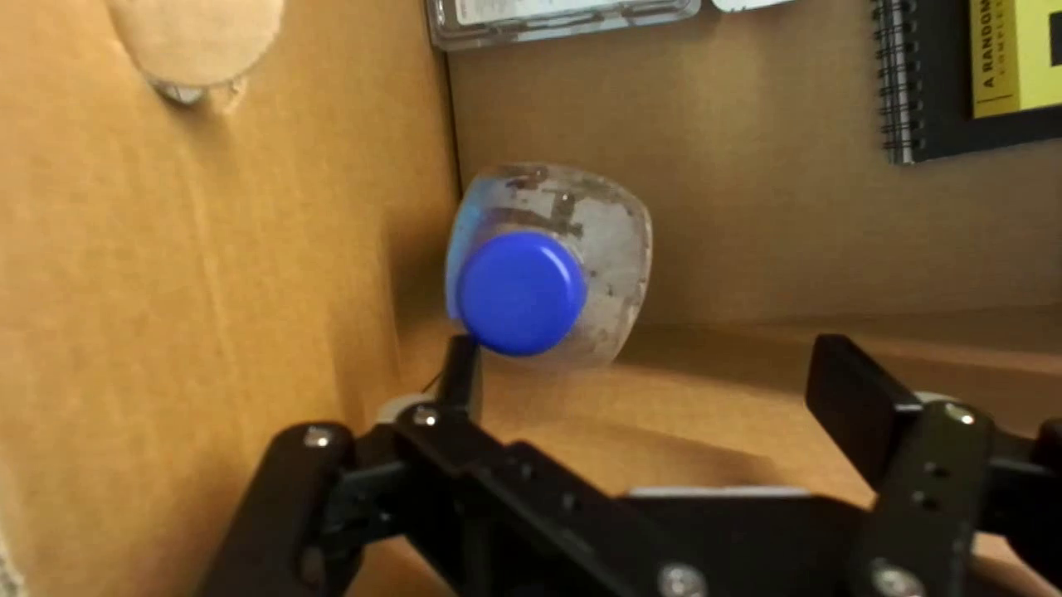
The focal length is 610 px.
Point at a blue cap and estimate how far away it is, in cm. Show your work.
Pixel: (521, 284)
Opposite edges: (475, 338), (565, 248)
Span in pixels = √((565 - 475)² + (338 - 248)²) = 127 px
Physical span ≈ 3.0 cm
Distance from the camera = focal length × physical span / span in pixels = 610 × 3.0 / 127 = 14.4 cm
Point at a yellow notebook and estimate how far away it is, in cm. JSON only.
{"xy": [1015, 26], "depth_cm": 23.7}
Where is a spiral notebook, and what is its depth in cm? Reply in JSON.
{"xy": [931, 129], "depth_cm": 27.3}
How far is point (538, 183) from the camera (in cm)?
18.3
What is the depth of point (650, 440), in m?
0.180
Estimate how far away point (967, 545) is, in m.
0.075
